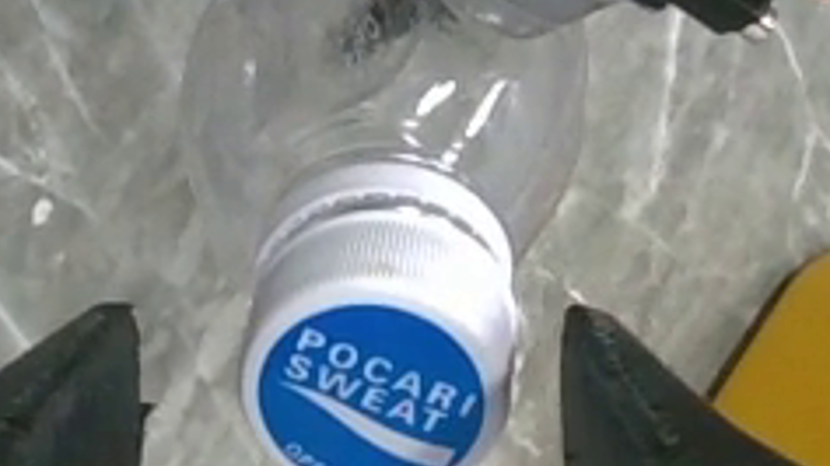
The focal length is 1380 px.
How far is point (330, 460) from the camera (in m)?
0.150
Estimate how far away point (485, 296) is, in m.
0.149
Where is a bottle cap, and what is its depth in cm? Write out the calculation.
Pixel: (379, 355)
Edges: (255, 310), (514, 353)
Size in the image = sqrt((514 - 255)**2 + (353 - 310)**2) = 263 px
True size ~ 2.8 cm
Depth = focal length * true size / size in the image = 1380 * 2.8 / 263 = 14.7 cm
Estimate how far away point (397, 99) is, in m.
0.174
